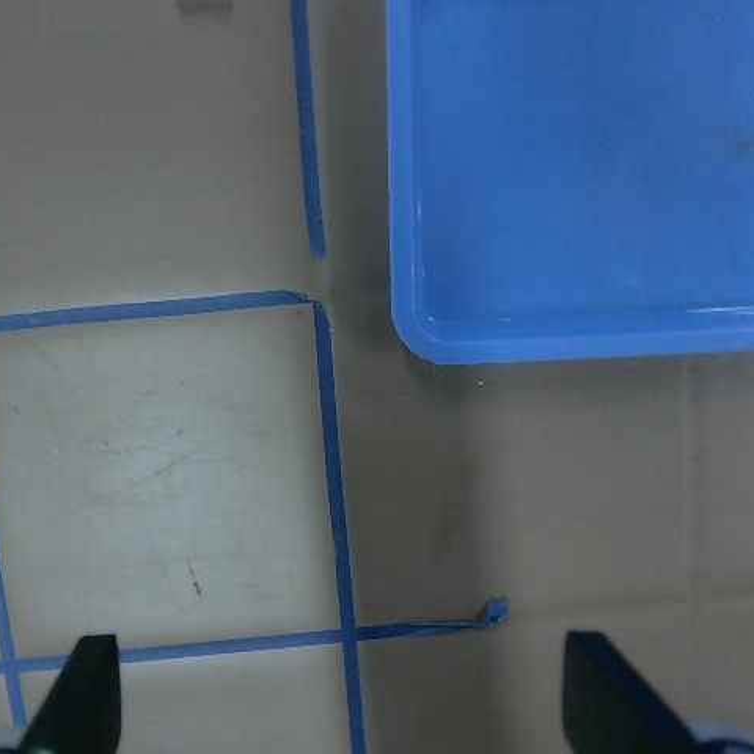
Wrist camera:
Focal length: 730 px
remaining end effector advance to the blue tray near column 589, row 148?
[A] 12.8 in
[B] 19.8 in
A

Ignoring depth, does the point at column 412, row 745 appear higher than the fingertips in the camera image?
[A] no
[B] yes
A

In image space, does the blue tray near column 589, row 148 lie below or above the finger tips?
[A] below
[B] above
B

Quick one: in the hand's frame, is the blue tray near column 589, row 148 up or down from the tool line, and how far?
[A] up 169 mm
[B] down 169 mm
A

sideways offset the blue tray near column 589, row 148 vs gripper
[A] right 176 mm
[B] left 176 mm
A

